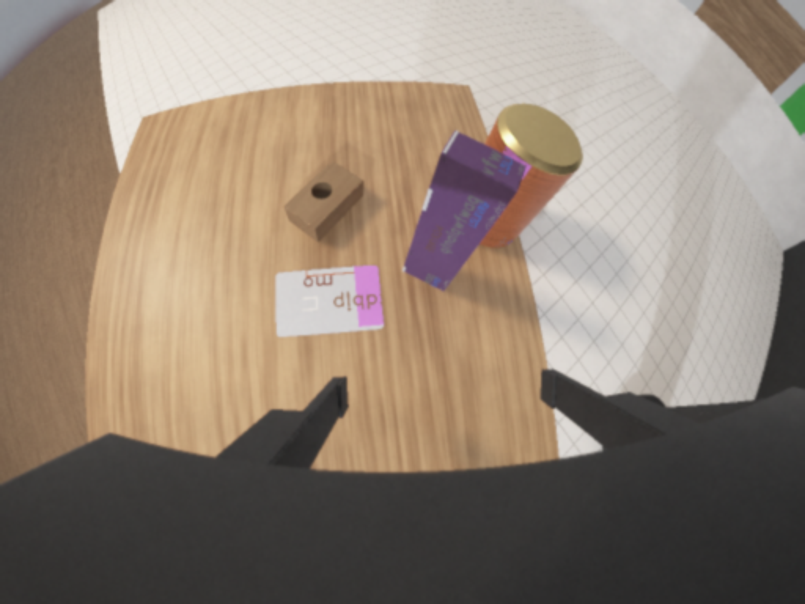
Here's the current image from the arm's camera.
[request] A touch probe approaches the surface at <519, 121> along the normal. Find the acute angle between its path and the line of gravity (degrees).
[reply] 0
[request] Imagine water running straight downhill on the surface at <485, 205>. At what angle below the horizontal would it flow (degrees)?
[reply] 90
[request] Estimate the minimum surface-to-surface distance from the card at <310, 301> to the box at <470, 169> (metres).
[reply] 0.020
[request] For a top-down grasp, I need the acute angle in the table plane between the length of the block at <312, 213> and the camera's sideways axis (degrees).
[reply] 54
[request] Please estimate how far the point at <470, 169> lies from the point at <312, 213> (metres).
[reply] 0.158
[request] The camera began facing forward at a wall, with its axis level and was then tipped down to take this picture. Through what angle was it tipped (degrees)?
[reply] 72
